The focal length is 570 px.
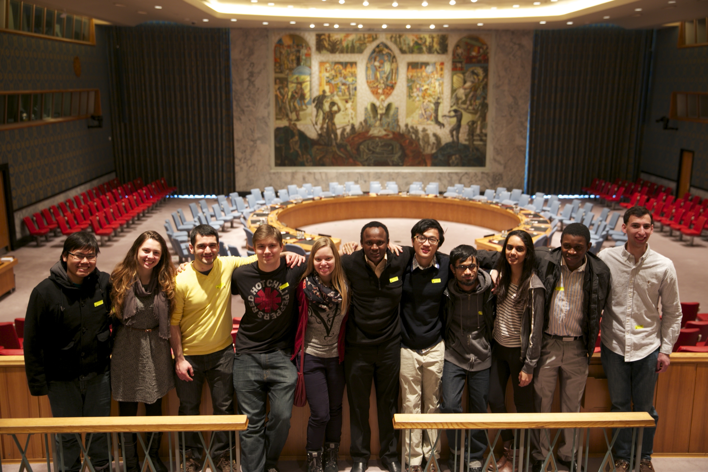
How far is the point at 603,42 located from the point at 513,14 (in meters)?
4.54

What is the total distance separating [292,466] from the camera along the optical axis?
414cm

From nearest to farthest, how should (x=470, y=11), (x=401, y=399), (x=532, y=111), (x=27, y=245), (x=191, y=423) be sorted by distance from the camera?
(x=191, y=423), (x=401, y=399), (x=27, y=245), (x=470, y=11), (x=532, y=111)

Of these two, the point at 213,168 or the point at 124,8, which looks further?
the point at 213,168

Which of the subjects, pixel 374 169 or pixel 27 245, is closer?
pixel 27 245

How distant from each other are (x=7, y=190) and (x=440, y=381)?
39.1ft

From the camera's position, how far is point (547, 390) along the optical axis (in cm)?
391

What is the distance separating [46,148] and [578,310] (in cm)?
1422

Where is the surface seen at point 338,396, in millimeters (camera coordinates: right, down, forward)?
(-110, 1127, 3988)

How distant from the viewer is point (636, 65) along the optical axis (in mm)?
19125

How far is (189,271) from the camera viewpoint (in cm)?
383

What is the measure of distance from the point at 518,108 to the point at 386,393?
17.1m

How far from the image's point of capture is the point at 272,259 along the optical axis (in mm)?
3811

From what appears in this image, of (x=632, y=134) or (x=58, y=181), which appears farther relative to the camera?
(x=632, y=134)

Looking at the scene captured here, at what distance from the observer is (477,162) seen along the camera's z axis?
19.7 meters

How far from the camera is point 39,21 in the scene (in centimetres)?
1375

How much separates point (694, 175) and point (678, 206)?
2.60 m

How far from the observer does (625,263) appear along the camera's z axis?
3.87 metres

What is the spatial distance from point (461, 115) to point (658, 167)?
22.1ft

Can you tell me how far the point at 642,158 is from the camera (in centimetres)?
1992

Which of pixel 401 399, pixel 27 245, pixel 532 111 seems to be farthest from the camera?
pixel 532 111

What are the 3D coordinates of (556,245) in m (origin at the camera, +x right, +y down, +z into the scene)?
(4.93, 0.23, 13.82)

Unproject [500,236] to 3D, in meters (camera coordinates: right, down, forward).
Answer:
(2.88, 0.00, 11.19)
